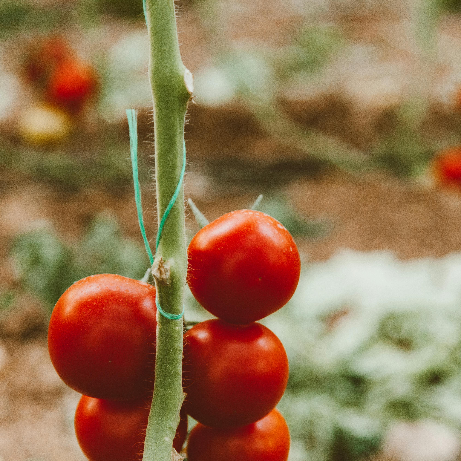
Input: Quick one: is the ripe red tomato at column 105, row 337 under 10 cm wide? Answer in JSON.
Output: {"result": true}
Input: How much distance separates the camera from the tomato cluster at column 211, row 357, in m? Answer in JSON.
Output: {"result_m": 0.450}
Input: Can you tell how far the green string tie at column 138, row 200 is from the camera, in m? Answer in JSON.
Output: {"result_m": 0.438}
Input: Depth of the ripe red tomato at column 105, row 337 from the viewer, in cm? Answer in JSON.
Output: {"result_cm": 43.3}
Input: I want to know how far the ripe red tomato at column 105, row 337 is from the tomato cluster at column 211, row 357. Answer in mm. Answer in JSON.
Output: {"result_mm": 56}
